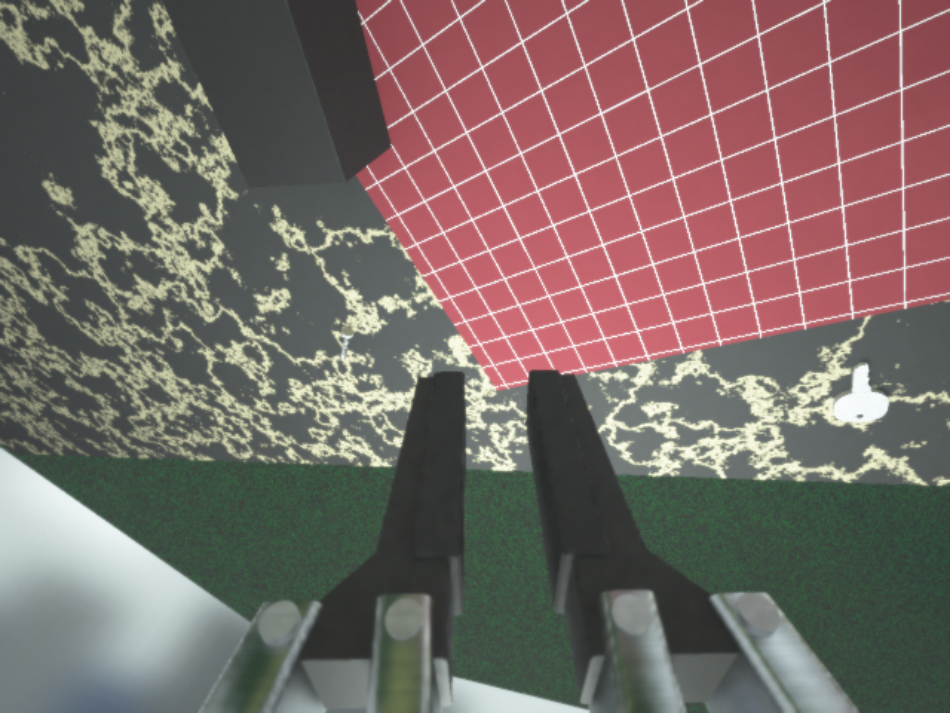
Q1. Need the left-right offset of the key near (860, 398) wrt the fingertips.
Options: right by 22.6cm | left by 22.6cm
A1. right by 22.6cm

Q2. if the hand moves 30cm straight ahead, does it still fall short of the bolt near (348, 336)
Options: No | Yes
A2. No

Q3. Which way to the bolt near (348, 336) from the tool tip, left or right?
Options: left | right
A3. left

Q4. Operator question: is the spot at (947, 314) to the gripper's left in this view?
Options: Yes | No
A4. No

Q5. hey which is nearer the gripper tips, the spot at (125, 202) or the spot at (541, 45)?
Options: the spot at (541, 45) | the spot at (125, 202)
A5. the spot at (541, 45)

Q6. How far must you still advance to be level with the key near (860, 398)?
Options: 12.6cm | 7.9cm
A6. 12.6cm

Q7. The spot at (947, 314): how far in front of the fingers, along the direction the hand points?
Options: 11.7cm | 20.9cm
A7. 11.7cm

